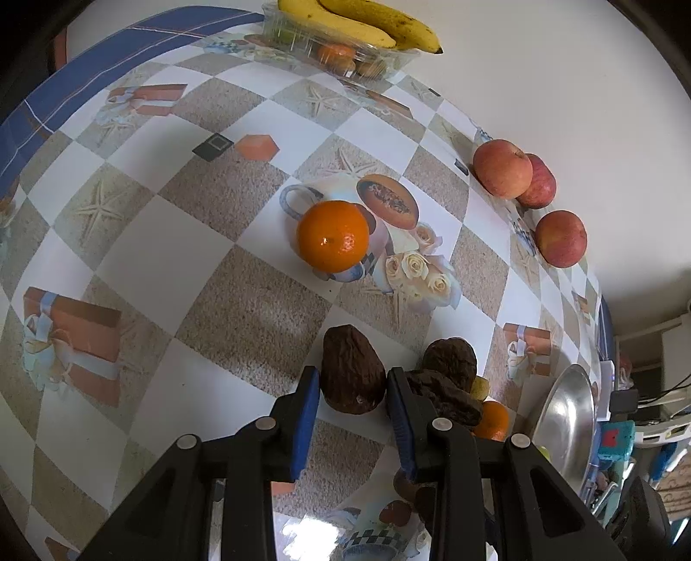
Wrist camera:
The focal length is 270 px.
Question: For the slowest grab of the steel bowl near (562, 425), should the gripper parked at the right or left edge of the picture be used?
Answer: Left.

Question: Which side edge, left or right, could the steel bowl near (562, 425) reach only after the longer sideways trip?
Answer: Left.

